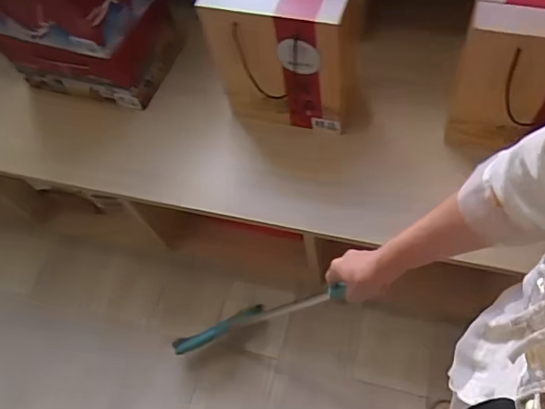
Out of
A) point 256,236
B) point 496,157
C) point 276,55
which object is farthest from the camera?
point 256,236

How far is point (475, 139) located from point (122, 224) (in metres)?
1.218

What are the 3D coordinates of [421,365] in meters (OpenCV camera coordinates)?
(0.403, 0.432, 1.272)

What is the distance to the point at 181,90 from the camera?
1315mm

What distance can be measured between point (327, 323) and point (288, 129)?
527mm

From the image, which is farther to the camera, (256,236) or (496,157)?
(256,236)

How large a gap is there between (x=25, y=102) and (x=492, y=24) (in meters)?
1.278

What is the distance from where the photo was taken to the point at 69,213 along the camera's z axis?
173.7cm

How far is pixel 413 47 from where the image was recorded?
4.732 ft

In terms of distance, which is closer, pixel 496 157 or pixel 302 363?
pixel 496 157

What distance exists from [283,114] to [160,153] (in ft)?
1.081

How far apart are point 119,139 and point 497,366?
1.076m

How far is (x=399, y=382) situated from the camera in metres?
1.269

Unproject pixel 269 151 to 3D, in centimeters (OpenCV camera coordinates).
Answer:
(-0.6, -14.4, 126.8)

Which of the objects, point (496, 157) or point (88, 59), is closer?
point (496, 157)

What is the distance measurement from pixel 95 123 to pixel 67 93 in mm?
182

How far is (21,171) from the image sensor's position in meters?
1.294

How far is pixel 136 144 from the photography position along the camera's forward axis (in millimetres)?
1246

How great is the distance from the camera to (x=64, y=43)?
3.849ft

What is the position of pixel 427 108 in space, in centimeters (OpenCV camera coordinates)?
(40.3, -25.0, 119.3)

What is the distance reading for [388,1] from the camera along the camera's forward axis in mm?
1258

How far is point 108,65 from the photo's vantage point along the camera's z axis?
4.098 ft

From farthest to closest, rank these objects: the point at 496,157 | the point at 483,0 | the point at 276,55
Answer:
the point at 276,55
the point at 483,0
the point at 496,157
